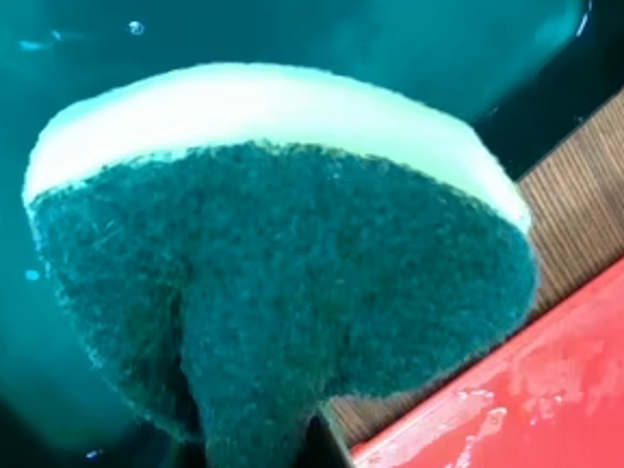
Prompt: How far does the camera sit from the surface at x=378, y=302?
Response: 76 millimetres

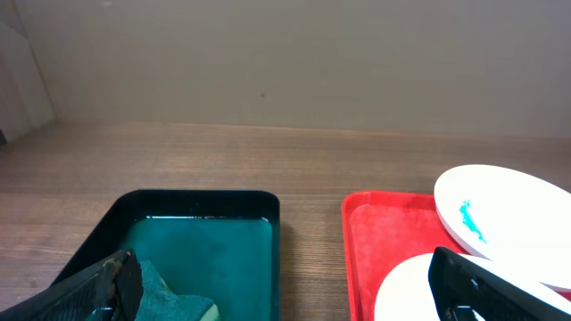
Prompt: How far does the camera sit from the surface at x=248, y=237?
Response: 332 millimetres

